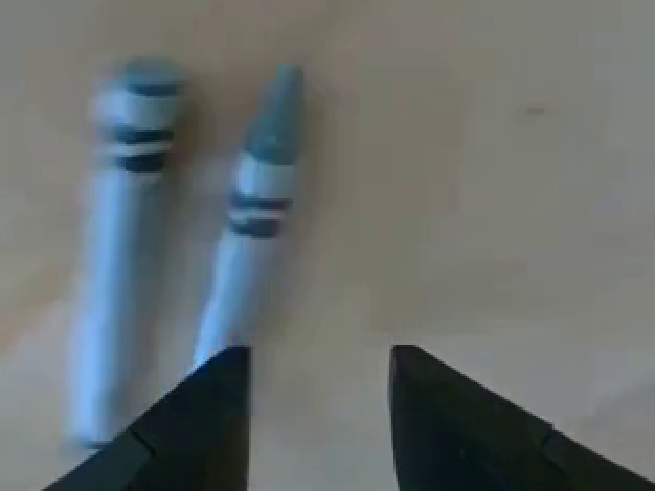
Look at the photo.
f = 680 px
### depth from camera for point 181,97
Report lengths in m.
Approximately 0.089 m.

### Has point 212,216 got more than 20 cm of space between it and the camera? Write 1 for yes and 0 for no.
0

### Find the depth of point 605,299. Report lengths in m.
Around 0.115 m.

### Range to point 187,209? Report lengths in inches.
I'd estimate 3.9 in.

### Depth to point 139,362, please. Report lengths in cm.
It's about 11.5 cm away.

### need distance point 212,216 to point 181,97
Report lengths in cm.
The distance is about 1.9 cm.

